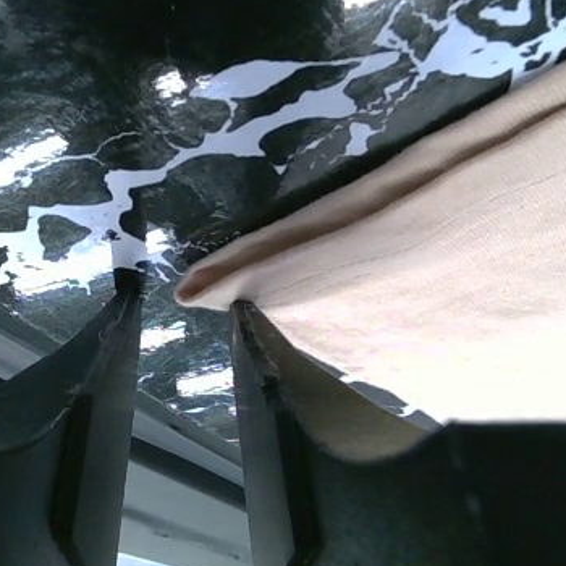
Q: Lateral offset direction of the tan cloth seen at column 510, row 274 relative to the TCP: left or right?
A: right
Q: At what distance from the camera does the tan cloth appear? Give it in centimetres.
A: 13
